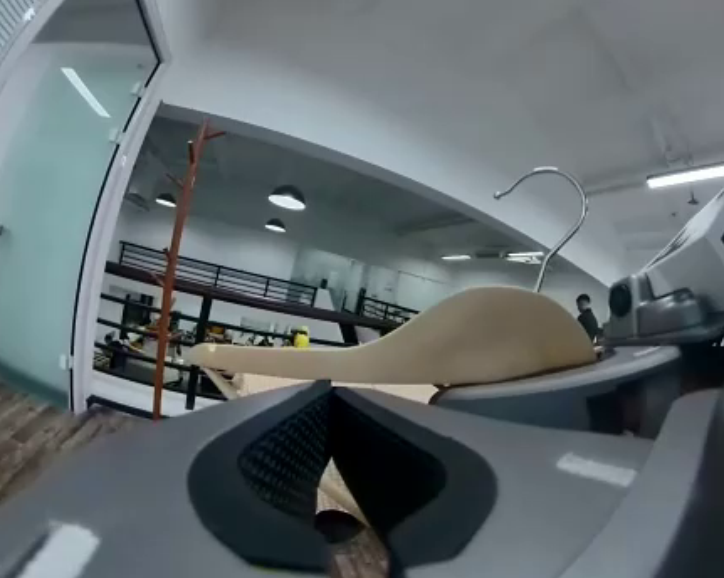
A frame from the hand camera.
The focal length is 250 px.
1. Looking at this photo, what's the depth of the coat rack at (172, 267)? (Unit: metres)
Depth: 0.810 m.
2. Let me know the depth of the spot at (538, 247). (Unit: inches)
About 117.9 in from the camera.
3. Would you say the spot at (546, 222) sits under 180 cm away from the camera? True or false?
False
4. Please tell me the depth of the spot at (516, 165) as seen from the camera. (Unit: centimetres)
It's roughly 257.6 cm from the lens.
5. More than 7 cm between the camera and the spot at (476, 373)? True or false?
True
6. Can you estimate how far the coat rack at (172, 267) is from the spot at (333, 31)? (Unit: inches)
It comes to 95.8 in.
